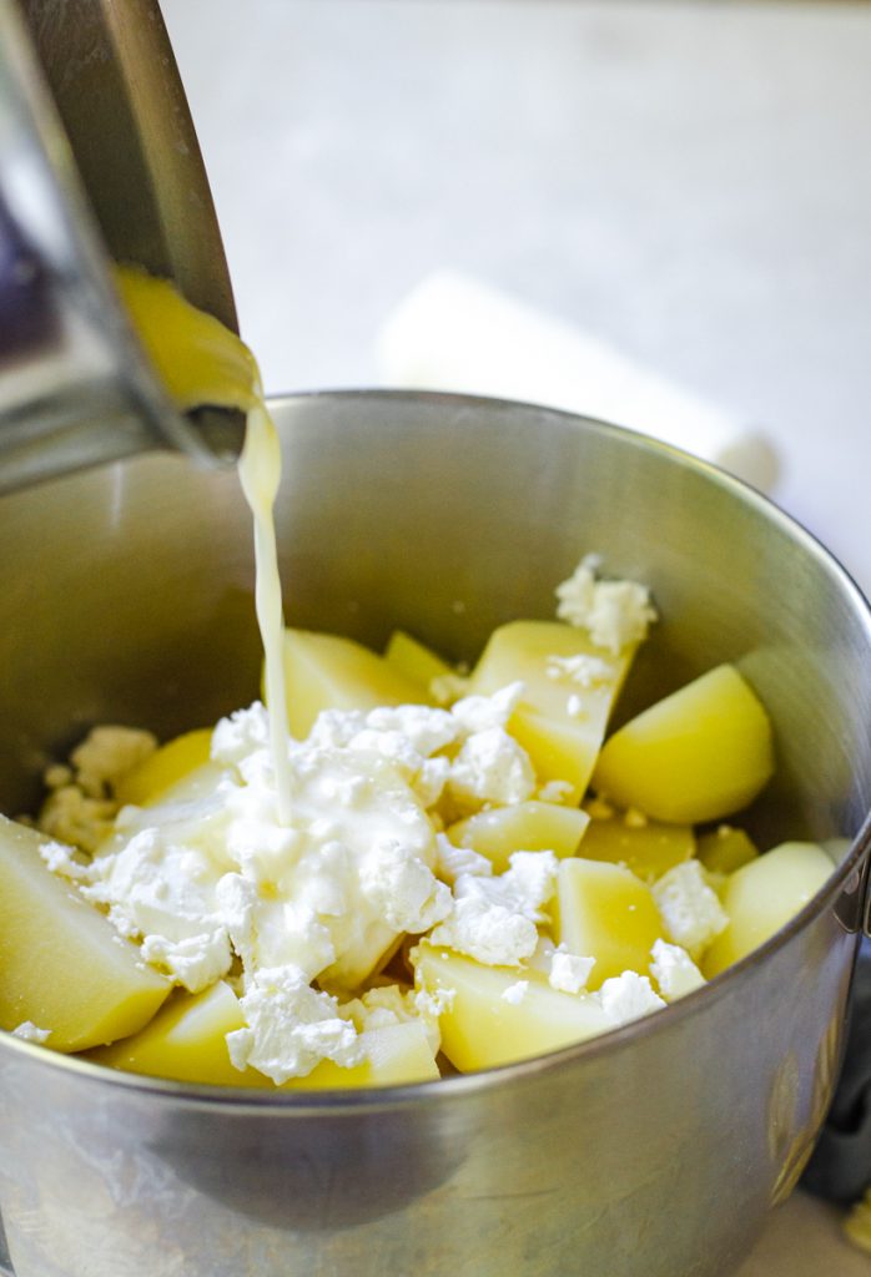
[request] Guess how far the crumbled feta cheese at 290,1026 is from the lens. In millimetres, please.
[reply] It's about 502 mm away.
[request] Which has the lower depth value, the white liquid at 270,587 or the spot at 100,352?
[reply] Should be the spot at 100,352.
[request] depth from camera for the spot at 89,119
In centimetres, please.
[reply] About 51.8 cm.
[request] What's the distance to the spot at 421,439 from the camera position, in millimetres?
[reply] About 649 mm from the camera.
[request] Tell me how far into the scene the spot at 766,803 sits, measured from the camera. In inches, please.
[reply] It's about 24.6 in away.
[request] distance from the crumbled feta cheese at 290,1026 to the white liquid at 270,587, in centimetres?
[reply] About 11.6 cm apart.
